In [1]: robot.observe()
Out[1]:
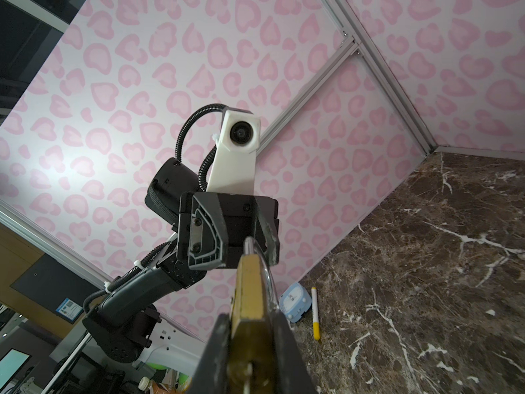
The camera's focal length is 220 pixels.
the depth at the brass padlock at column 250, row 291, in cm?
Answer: 8.6 centimetres
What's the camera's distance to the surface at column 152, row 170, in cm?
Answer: 66.5 centimetres
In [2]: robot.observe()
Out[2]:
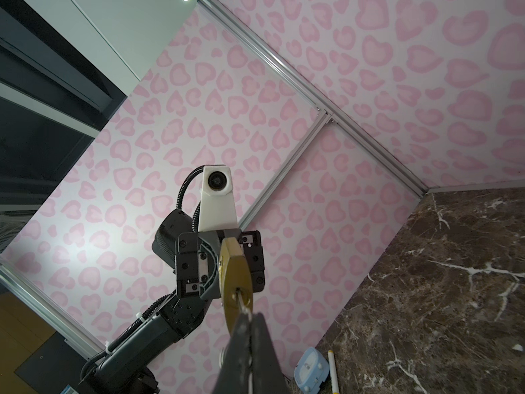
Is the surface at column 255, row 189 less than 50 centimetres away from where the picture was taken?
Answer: no
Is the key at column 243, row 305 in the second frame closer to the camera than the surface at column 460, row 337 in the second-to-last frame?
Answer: yes
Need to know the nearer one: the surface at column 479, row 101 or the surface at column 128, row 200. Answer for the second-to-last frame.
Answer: the surface at column 479, row 101
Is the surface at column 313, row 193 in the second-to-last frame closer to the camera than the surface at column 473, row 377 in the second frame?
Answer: no
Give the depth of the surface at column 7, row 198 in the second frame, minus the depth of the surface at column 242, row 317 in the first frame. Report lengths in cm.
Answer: 181.5 centimetres
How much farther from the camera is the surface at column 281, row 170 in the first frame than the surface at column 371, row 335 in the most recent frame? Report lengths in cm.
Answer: 18.2 centimetres
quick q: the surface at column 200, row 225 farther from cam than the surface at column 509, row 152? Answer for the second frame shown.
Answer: no
